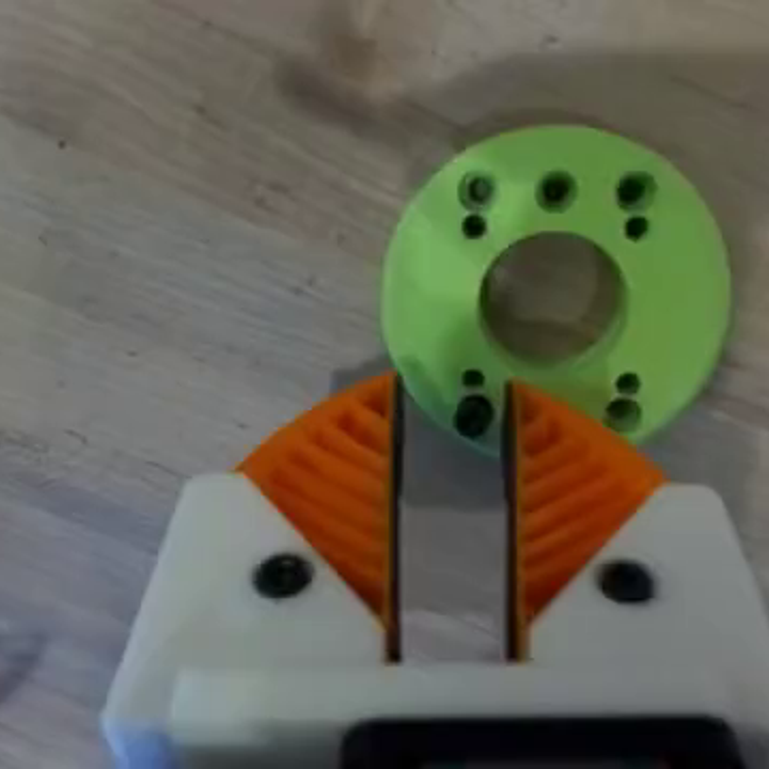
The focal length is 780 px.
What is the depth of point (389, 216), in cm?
21.7
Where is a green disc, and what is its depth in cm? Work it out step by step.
Pixel: (547, 180)
Opposite edges: (383, 296), (728, 275)
Size in the image = √((728 − 383)² + (296 − 275)²) = 346 px
Real size ≈ 8.7 cm
Depth = focal length × real size ÷ size in the image = 780 × 8.7 ÷ 346 = 19.6 cm
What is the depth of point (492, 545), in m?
0.236
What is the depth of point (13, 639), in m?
0.261
